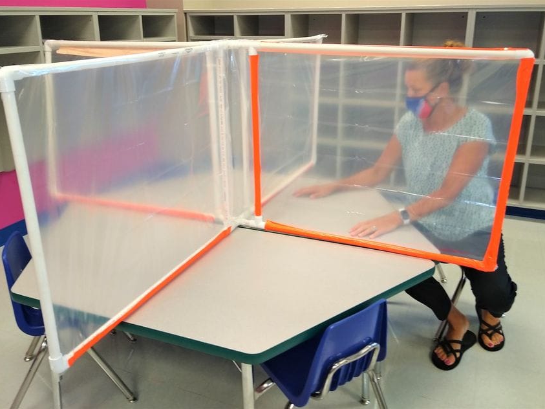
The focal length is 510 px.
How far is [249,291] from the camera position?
1457mm

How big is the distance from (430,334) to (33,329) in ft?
5.04

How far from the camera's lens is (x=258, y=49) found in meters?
1.62

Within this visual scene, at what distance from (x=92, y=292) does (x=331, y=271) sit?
2.32ft

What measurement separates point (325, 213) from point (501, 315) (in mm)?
895

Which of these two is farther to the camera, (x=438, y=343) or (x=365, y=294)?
(x=438, y=343)

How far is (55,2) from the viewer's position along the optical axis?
10.4ft

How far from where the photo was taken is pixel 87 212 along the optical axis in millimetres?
1146

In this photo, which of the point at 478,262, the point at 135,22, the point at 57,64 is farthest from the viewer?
the point at 135,22

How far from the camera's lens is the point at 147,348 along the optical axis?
82.0 inches

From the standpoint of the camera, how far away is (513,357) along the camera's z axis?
2.03 metres

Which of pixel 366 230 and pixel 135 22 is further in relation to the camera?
pixel 135 22

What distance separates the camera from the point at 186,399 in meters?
1.80

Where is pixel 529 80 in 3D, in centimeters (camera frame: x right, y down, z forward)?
(66, -32, 131)

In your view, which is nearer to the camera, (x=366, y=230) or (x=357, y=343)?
(x=357, y=343)

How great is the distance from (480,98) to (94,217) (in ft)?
3.47

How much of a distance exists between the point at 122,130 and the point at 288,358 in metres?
0.81

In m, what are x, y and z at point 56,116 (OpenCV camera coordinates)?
(-0.44, -0.18, 1.02)

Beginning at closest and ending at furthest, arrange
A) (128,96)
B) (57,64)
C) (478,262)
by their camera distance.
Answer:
1. (57,64)
2. (128,96)
3. (478,262)

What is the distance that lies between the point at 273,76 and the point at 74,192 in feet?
2.85

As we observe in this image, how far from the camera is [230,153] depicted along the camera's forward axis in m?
1.73

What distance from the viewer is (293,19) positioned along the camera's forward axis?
3663mm

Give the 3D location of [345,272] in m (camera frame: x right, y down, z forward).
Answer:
(0.22, 0.21, 1.56)
